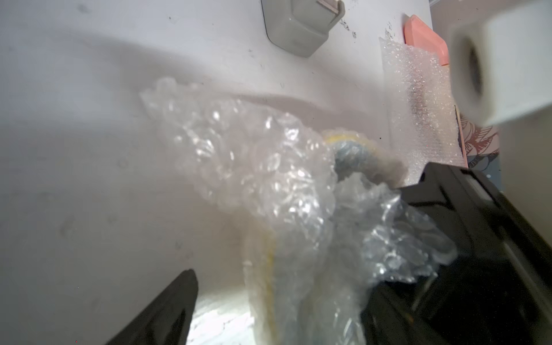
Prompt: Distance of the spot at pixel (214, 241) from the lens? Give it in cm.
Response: 11.3

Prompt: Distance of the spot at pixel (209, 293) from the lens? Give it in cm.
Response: 10.9

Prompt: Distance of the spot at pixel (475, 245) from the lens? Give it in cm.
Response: 7.6

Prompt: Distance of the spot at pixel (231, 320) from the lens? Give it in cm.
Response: 11.5

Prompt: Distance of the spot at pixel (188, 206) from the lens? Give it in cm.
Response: 10.7

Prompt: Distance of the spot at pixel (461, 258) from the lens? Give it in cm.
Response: 7.2

